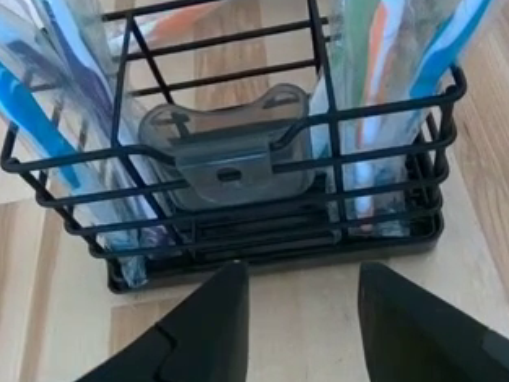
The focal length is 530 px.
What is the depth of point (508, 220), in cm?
23.9
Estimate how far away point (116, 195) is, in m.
0.192
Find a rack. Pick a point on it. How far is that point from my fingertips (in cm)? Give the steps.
Where the fingertips would meet: at (305, 282), depth ≈ 10.9 cm
Rack: at (280, 233), depth ≈ 22.8 cm
Forward = object depth − fingertip depth = 22.8 − 10.9 = 11.9 cm
Right of the fingertips ≈ 0.1 cm
Down from the fingertips ≈ -0.1 cm
Distance = √(forward² + right² + down²) = √(11.9² + 0.1² + (-0.1)²) = 11.9 cm
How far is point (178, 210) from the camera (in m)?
0.208
